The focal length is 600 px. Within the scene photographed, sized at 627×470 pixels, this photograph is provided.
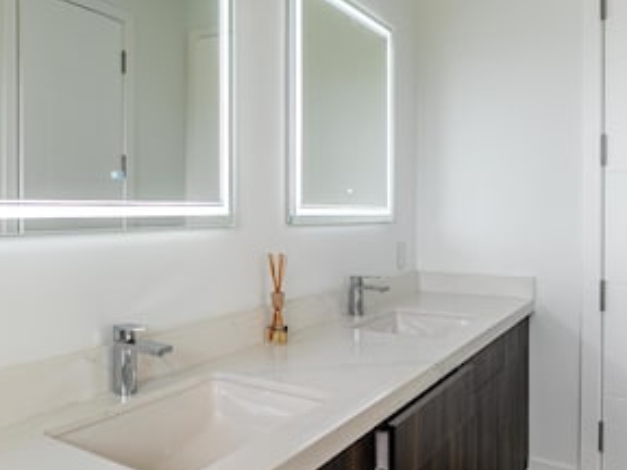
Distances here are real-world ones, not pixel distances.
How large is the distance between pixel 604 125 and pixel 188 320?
1.98 m

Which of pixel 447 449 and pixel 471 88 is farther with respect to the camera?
pixel 471 88

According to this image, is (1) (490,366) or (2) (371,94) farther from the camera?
(2) (371,94)

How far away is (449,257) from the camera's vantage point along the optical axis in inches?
117

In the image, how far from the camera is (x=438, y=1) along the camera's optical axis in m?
2.93

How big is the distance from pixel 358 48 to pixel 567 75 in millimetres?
929

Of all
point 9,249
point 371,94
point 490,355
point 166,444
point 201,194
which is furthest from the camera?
point 371,94

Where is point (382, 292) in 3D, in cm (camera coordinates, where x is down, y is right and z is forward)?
(23, 27, 258)

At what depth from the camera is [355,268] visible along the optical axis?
240 centimetres

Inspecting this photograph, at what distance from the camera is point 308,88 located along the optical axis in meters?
2.05

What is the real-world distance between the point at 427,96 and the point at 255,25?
1415 mm

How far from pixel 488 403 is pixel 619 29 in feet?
5.29

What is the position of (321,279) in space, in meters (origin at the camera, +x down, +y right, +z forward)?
(0.15, 0.02, 2.15)

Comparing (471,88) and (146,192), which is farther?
(471,88)

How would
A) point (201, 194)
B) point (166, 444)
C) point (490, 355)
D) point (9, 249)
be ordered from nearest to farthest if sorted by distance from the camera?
1. point (9, 249)
2. point (166, 444)
3. point (201, 194)
4. point (490, 355)

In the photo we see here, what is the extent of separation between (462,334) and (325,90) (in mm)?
949

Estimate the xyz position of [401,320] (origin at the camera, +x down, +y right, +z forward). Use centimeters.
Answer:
(33, 34, 251)

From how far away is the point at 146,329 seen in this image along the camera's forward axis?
1362mm

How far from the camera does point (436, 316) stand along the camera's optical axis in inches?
96.4

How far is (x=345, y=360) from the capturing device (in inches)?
63.7

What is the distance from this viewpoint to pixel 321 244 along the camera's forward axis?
2145 mm

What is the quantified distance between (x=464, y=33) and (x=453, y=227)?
917mm

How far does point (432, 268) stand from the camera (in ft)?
9.85
